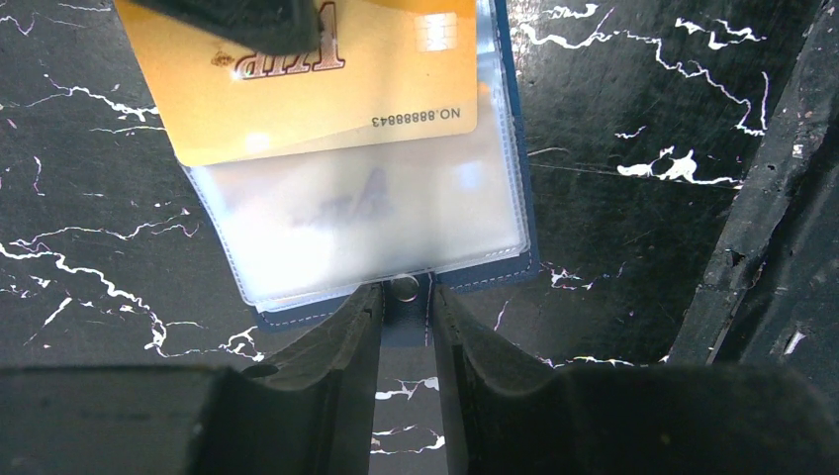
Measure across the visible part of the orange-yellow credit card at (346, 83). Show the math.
True size ~ 8.4 cm
Endpoints: (147, 83), (476, 83)
Size in pixels = 476 - 147 = 329 px
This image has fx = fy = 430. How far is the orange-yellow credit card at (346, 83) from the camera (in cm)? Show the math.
Distance = focal length * true size / size in pixels = 430 * 8.4 / 329 = 11.0 cm
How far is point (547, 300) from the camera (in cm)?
16.1
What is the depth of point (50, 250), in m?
0.147
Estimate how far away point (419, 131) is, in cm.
12.0
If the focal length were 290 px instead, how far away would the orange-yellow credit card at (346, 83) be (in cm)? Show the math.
Distance = focal length * true size / size in pixels = 290 * 8.4 / 329 = 7.4 cm
